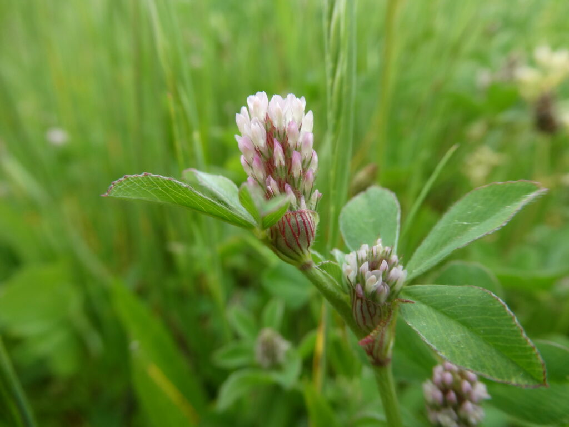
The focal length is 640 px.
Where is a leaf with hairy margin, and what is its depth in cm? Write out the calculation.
Position in the image: (173, 196)
Edge pixels: (114, 182), (254, 223)
Size in pixels = √((254 - 114)² + (223 - 182)²) = 146 px
Actual size ≈ 1.3 cm
Distance = focal length · actual size / size in pixels = 640 · 1.3 / 146 = 5.7 cm
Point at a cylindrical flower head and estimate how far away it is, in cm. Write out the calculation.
Position in the image: (281, 165)
Edge pixels: (264, 93), (304, 261)
Size in pixels = √((304 - 264)² + (261 - 93)²) = 173 px
Actual size ≈ 1.6 cm
Distance = focal length · actual size / size in pixels = 640 · 1.6 / 173 = 5.9 cm
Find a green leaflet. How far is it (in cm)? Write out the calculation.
Position in the image: (472, 220)
Edge pixels: (406, 266), (531, 182)
Size in pixels = √((531 - 406)² + (266 - 182)²) = 151 px
Actual size ≈ 1.5 cm
Distance = focal length · actual size / size in pixels = 640 · 1.5 / 151 = 6.4 cm
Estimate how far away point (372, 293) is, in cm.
6.0
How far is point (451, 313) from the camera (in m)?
0.060
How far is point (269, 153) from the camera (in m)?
0.060
